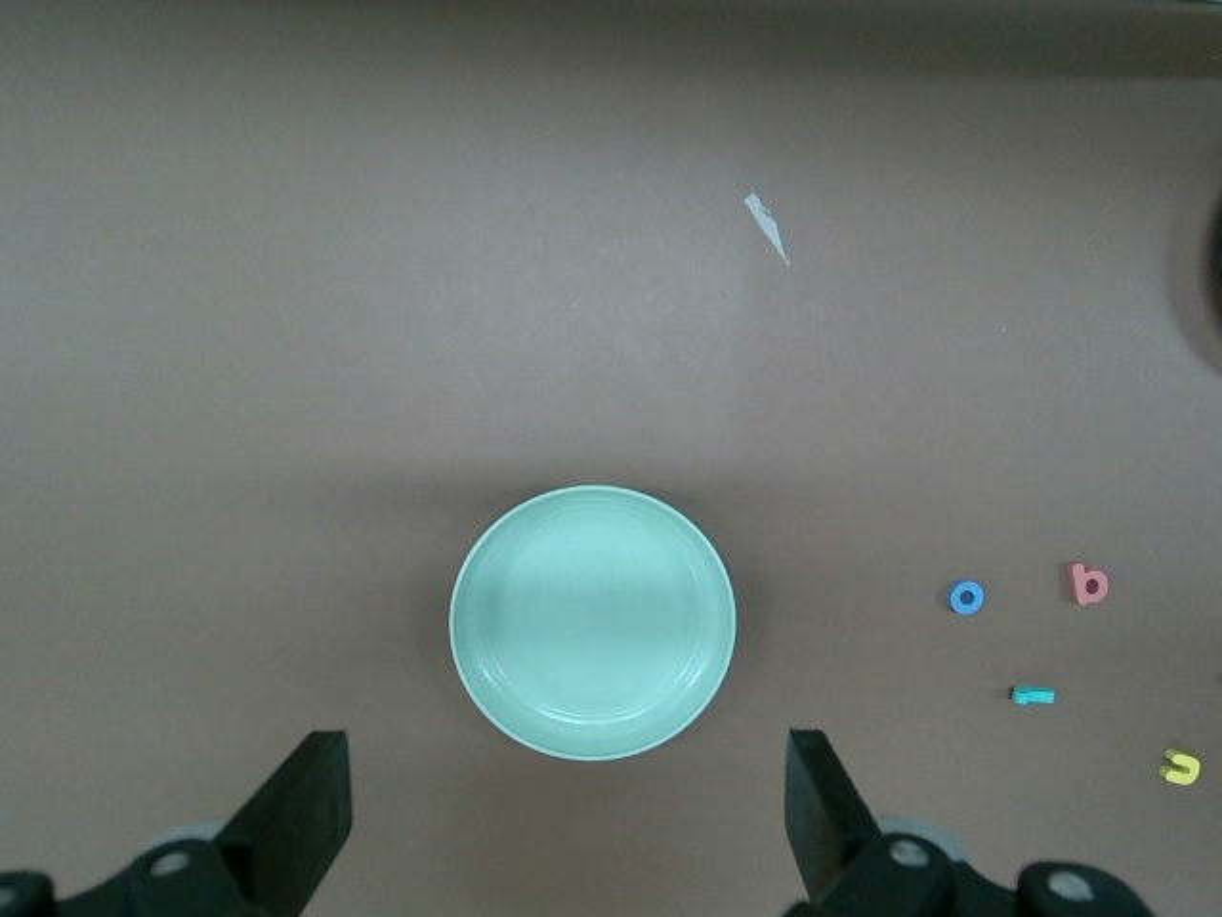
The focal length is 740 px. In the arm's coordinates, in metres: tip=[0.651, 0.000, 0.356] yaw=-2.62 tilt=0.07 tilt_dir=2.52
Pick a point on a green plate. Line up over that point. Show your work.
Green plate: pixel (592, 610)
Spot straight below the gripper: (588, 476)
Error right in the image ≈ 0.001 m
Error up in the image ≈ -0.096 m
Image right, in the arm's axes = (cos(yaw), sin(yaw)) = (cos(-2.62), sin(-2.62)) = (-0.867, -0.498)
Image up, in the arm's axes = (-sin(yaw), cos(yaw)) = (0.498, -0.867)
Move = error right × image right + error up × image up = 0.001 × (-0.867, -0.498) + (-0.096) × (0.498, -0.867) = (-0.049, 0.083) m
Target = tip + move = (0.651, 0.000) + (-0.049, 0.083) = (0.602, 0.083) m
Length of the move = √((-0.049)² + 0.083²) = 0.096 m
Lined up before the move (within 0.02 m)? 0.096 ≥ 0.02, so no
